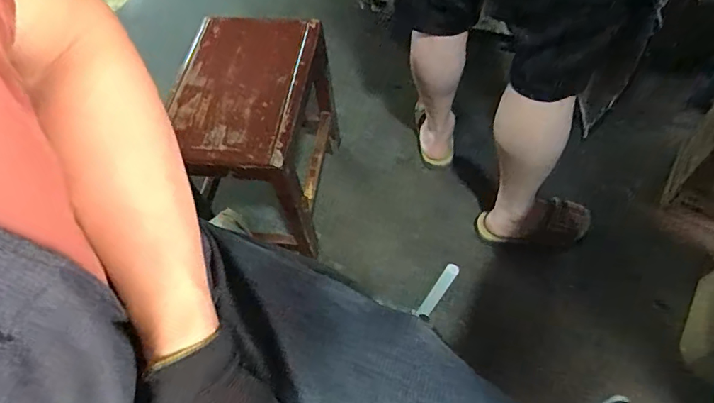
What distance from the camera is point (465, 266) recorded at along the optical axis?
1.102 metres

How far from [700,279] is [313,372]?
108.7 centimetres

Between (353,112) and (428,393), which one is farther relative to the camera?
(353,112)

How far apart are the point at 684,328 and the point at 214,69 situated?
43.23 inches

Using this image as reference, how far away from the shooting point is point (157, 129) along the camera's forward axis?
0.301 m

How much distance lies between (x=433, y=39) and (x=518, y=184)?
0.342 metres

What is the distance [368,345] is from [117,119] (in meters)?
0.220

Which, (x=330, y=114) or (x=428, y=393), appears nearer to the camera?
(x=428, y=393)

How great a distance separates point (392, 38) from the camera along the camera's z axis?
3.585 feet

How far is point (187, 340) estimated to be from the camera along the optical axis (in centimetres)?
26.9

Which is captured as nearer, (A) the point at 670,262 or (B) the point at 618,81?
(B) the point at 618,81

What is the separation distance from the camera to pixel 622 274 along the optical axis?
3.511 ft

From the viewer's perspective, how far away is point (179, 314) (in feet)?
0.887

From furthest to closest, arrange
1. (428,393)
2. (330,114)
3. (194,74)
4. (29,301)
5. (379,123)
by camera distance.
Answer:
(379,123), (330,114), (194,74), (428,393), (29,301)

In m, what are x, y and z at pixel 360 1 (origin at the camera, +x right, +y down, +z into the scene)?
(0.010, -0.655, 1.573)

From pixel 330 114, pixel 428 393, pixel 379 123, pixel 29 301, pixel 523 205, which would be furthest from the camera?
pixel 379 123

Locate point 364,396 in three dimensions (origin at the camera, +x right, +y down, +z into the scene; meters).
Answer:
(0.005, 0.127, 0.312)

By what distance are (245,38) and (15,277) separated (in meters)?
0.798

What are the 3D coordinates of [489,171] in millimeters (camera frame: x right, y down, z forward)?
(347, -79, 1254)

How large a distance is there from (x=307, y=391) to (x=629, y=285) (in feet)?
3.209

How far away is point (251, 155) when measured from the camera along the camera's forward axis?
2.500 feet

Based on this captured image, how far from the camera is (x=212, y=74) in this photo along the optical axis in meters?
0.868

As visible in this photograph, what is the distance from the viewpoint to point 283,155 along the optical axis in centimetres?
79.0
